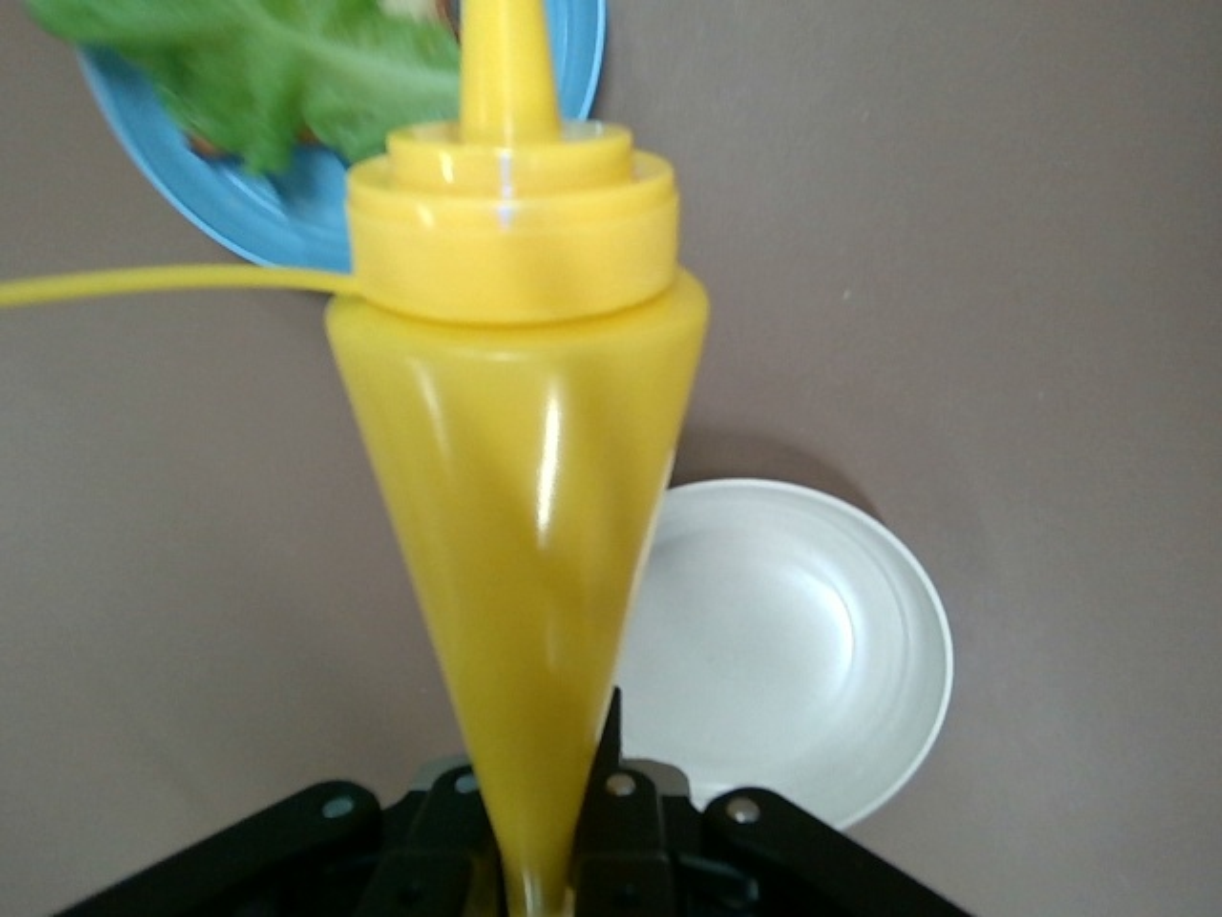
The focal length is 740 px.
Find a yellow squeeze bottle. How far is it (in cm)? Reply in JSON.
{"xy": [520, 335], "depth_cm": 8.8}
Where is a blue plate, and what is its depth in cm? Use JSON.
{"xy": [281, 218], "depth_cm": 29.1}
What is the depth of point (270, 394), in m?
0.33
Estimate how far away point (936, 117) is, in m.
0.29
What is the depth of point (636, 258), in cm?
8.7
